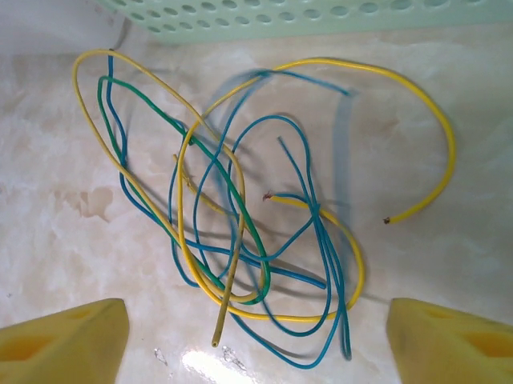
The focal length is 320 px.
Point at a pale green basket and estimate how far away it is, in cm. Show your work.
Position in the image: (189, 20)
Edge pixels: (134, 22), (496, 22)
Span in the image = 496 - 134 = 362 px
Physical span ≈ 21.3 cm
Distance = focal length * physical span / span in the image = 320 * 21.3 / 362 = 18.8 cm
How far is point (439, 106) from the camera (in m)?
0.155
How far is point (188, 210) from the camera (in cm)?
21.0
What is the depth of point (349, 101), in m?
0.176
